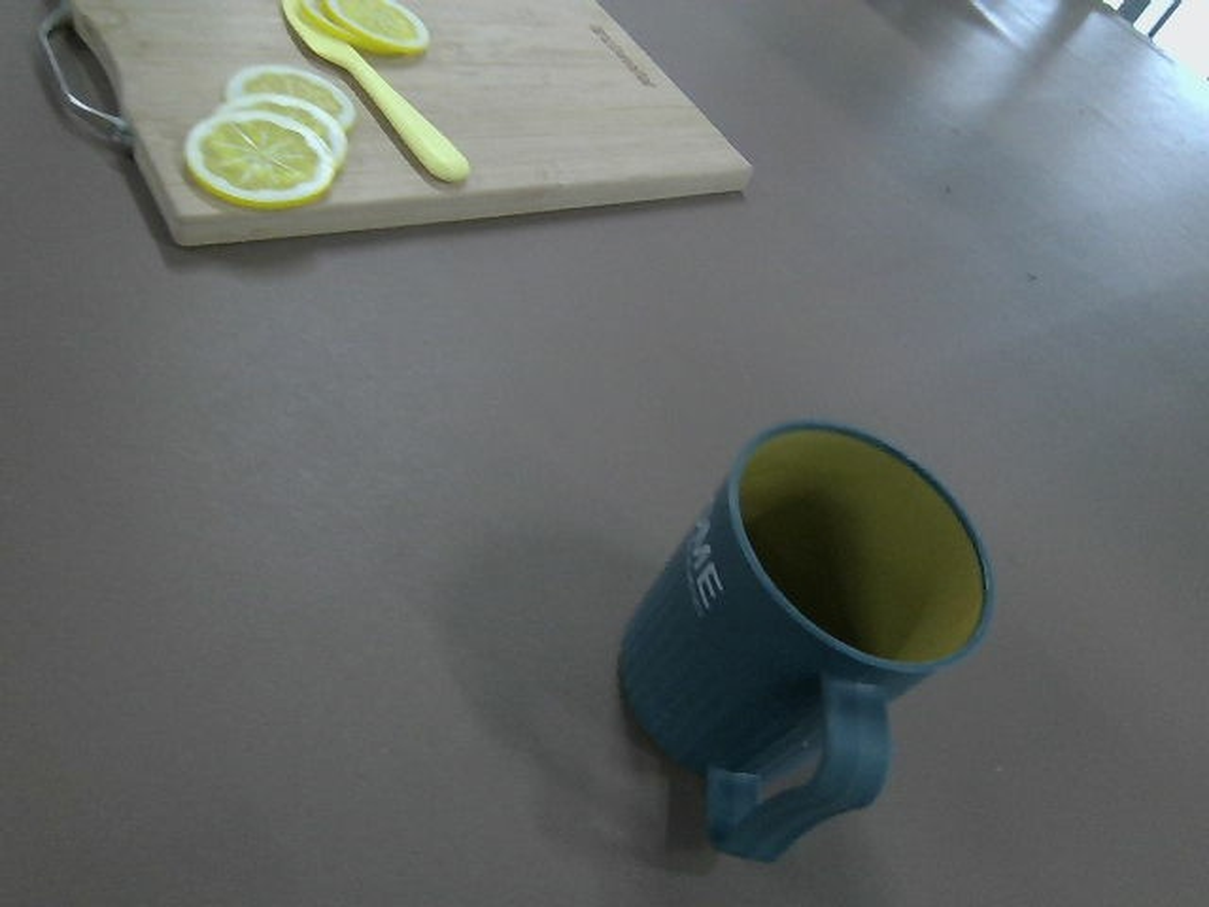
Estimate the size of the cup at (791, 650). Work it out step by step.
True span ≈ 11.6 cm
Opposite edges: (705, 776), (919, 465)
Span in pixels = sqrt((919 - 705)^2 + (776 - 465)^2) = 378 px
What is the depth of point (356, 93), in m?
0.438
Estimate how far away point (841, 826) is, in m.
0.292
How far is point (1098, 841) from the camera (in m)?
0.322
